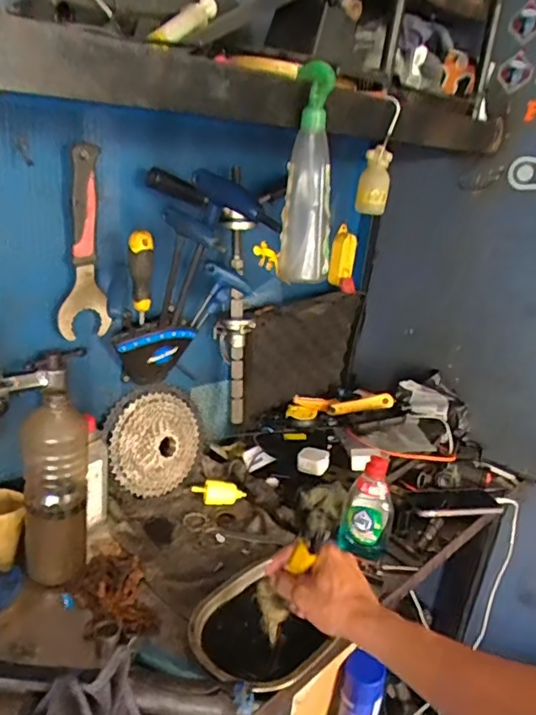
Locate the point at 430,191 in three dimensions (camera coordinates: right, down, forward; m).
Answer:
(0.294, -0.300, 1.003)

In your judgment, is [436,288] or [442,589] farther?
[442,589]

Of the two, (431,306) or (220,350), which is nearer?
(220,350)

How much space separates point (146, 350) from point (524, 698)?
596 mm

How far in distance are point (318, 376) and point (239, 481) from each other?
32.1cm

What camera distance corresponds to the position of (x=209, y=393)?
971 mm

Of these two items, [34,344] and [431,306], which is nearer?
[34,344]

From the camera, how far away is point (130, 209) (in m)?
0.755

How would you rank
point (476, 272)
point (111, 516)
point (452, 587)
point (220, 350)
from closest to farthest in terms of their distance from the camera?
1. point (111, 516)
2. point (220, 350)
3. point (476, 272)
4. point (452, 587)

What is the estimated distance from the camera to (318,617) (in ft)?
1.843

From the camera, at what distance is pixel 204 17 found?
0.646m

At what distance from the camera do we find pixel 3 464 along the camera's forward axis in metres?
0.728

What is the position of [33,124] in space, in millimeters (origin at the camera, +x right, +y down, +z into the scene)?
(-268, -266, 632)

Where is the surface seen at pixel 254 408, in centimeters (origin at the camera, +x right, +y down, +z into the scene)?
(-2.6, 9.7, 105.4)

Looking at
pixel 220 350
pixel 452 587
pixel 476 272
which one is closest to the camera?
pixel 220 350

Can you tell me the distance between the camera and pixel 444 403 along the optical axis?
111.1 centimetres

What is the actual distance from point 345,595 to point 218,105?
50.4cm

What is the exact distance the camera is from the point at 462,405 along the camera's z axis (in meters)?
1.071

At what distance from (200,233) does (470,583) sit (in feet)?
3.295

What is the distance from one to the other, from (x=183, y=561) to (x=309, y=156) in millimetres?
562

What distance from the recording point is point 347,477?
2.920 ft

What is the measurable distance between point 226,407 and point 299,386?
20.6 cm

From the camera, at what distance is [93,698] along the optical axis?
0.522m
